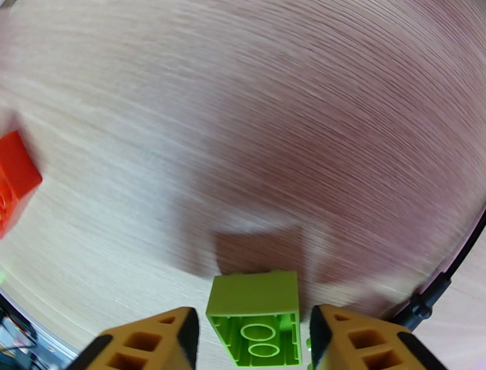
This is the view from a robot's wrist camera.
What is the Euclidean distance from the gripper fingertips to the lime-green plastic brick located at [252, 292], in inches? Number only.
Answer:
0.6
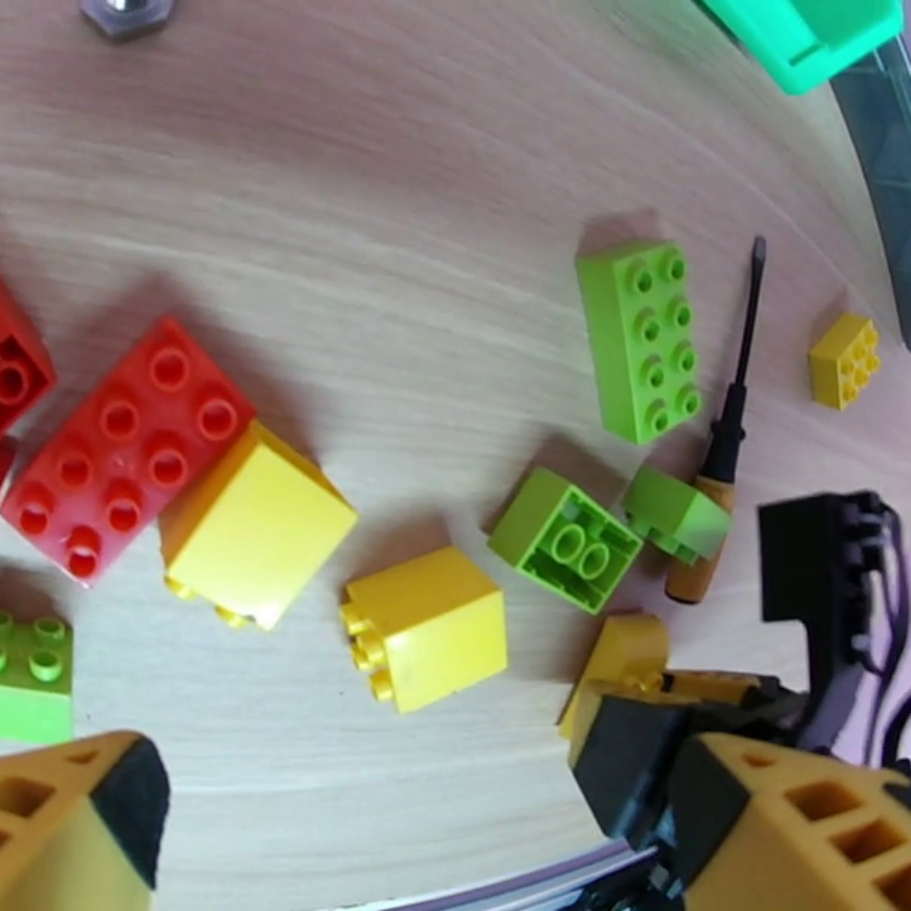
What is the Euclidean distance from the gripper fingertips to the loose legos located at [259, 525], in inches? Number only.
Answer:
2.9
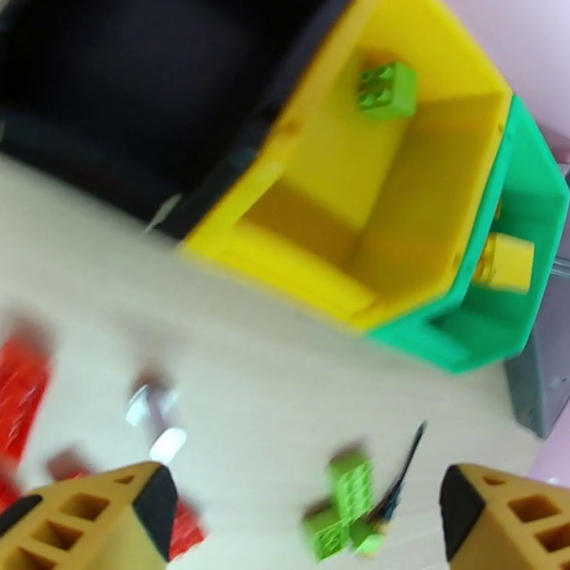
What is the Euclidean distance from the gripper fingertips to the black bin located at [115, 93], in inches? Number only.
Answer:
7.5
